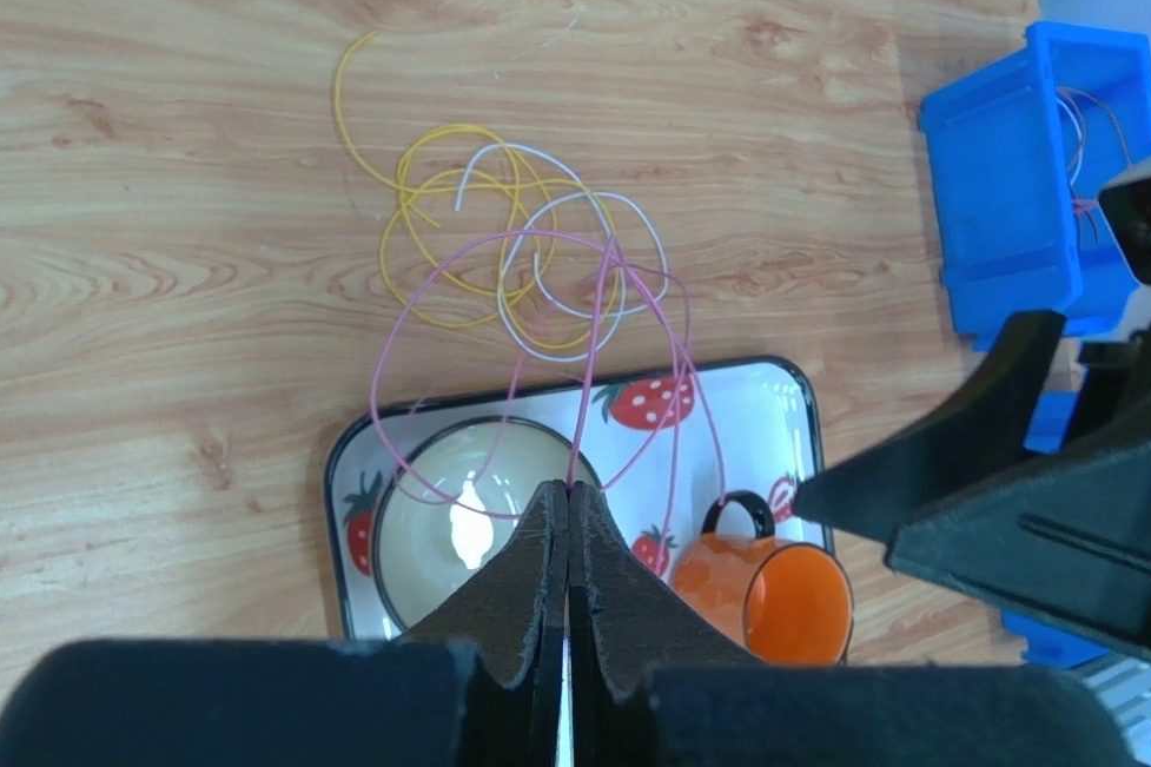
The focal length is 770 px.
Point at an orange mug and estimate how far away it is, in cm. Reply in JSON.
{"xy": [774, 574], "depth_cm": 49.6}
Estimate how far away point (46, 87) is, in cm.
37.1
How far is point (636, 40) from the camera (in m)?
0.529
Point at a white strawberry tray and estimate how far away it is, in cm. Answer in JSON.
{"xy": [758, 395], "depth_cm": 55.6}
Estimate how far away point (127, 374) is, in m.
0.382
